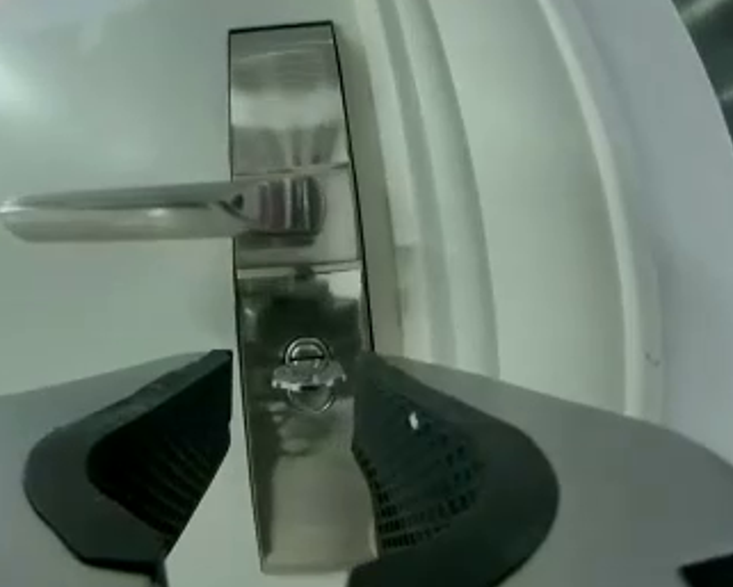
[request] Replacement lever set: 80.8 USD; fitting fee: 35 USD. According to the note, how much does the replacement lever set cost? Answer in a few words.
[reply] 80.8 USD
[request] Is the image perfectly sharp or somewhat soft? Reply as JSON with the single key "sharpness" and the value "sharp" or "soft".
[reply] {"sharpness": "soft"}
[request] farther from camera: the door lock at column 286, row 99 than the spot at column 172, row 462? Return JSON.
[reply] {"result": true}
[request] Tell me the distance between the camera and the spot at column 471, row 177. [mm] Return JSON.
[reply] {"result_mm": 152}
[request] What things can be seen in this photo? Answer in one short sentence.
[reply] A pale door and its frame, a shiny metal plate with a lever handle and a small turn piece, and two dark gripper fingers.
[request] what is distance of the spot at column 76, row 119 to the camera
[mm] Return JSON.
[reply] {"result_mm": 145}
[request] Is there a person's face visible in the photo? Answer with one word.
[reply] No
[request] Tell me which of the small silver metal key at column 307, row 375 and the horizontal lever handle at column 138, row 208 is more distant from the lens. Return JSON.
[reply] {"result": "small silver metal key"}
